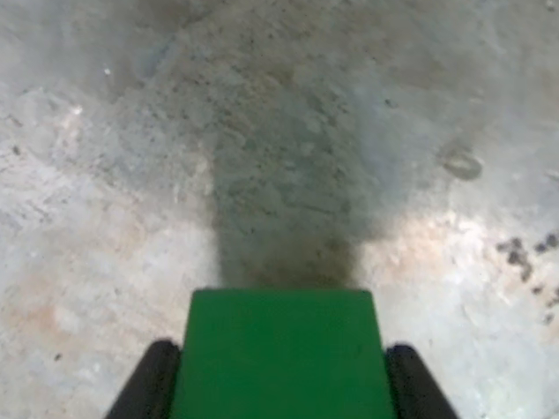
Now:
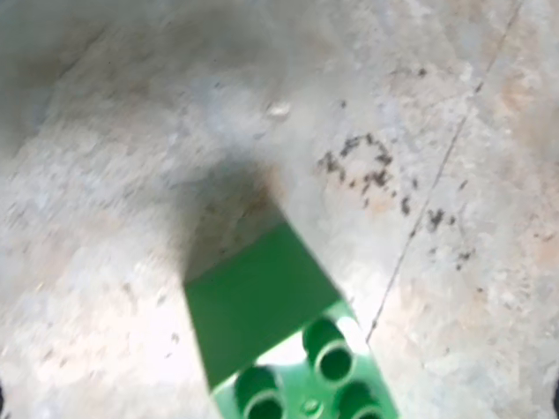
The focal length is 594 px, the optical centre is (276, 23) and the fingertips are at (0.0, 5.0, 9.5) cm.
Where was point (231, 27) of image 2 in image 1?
[432, 31]
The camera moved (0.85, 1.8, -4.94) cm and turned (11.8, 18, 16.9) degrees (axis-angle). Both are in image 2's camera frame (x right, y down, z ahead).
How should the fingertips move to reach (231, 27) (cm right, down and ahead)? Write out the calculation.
Match in image 1: (432, 31)
Lens distortion: small
Corrected for the turn = (432, 31) rotated by (-11.8, -18, -16.9) degrees = (259, 134)
Shift in y = 134 - 27 = 107 px
Pixels from centre = 134 - 23 = 111 px
Depth = (focal length * move down - pixels from centre * move ahead) / shift = (594 * 1.8 - 111 * (-4.94)) / 107 = (1069.2 - (-548.34)) / 107 = 1617.54 / 107 = 15.1 cm
Right of the camera = (x - centre x) * depth / focal length = (231 - 276) * 15.1 / 594 = -1.1 cm
Down from the camera = (y - centre y) * depth / focal length = (27 - 23) * 15.1 / 594 = 0.1 cm
From the fingertips = (right, down, depth) - fingertips = (-1.1, 0.1, 15.1) - (0.0, 5.0, 9.5) = (-1.1, -4.9, 5.6) cm
If I closed now, would that point be between the fingertips? no
